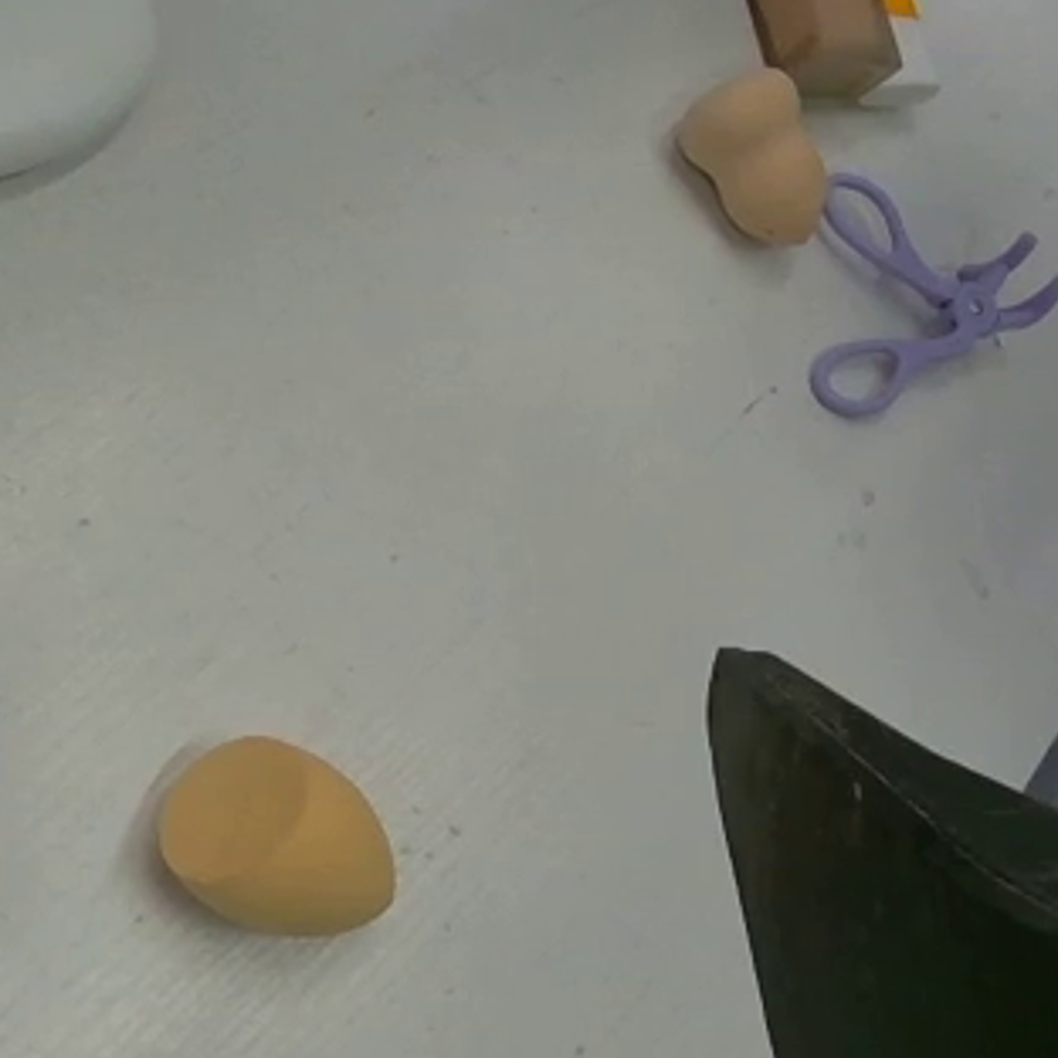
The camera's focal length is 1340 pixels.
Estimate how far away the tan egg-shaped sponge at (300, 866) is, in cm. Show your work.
Actual span ≈ 5.1 cm
Edge pixels: (197, 763), (358, 924)
Span in pixels = √((358 − 197)² + (924 − 763)²) = 228 px
Depth = focal length × actual span / span in pixels = 1340 × 5.1 / 228 = 30.0 cm
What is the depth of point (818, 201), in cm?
42.5
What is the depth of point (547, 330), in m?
0.395
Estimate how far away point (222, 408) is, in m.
0.342
